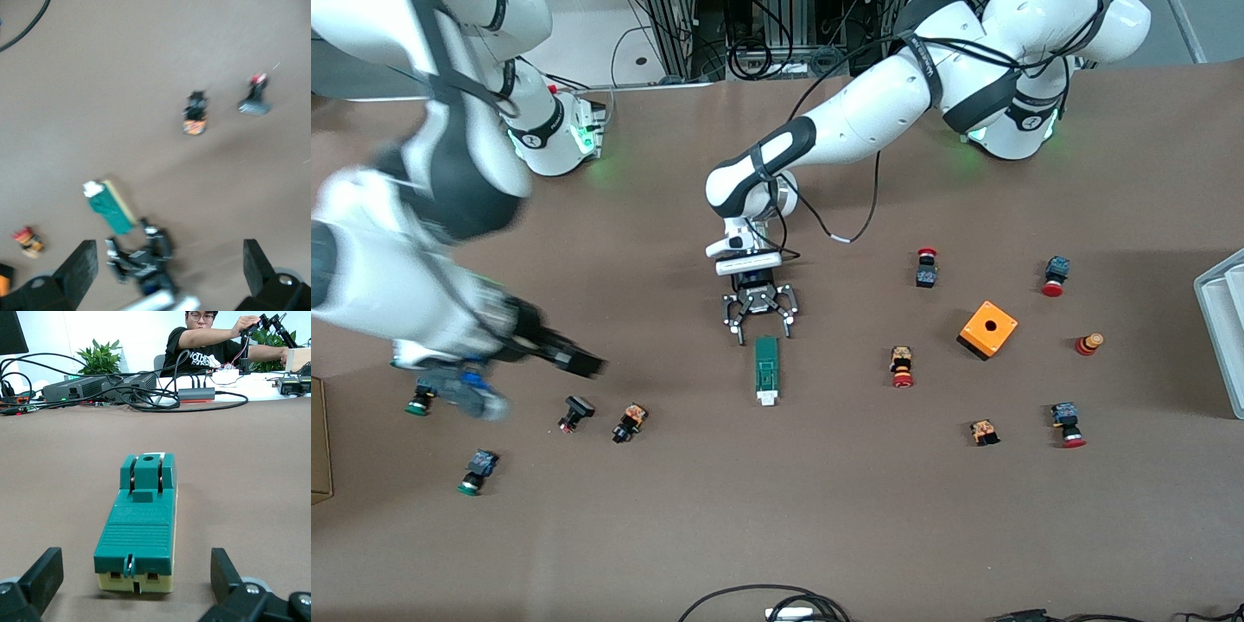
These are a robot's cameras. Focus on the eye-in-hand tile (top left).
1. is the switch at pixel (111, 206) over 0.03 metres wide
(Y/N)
Y
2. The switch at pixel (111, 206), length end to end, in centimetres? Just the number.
13.4
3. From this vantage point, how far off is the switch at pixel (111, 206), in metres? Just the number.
0.516
